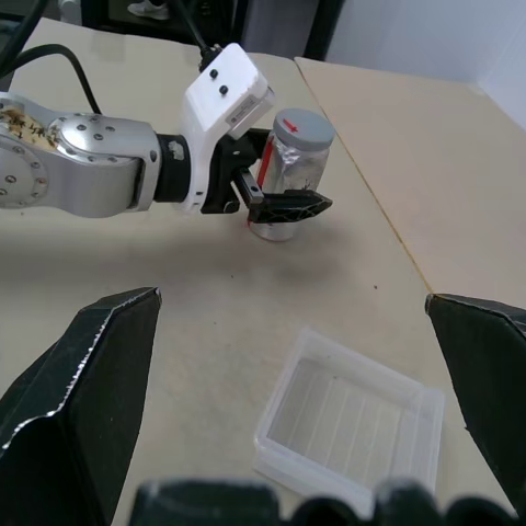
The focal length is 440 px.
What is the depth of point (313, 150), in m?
0.335
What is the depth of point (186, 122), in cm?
29.7
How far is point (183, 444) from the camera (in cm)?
24.9
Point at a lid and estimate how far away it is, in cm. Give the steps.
Pixel: (301, 128)
Endpoints: (275, 119), (332, 140)
Size in the image = sqrt((332 - 275)^2 + (140 - 119)^2) = 61 px
Real size ≈ 4.7 cm
Depth = focal length * real size / size in the image = 440 * 4.7 / 61 = 33.9 cm
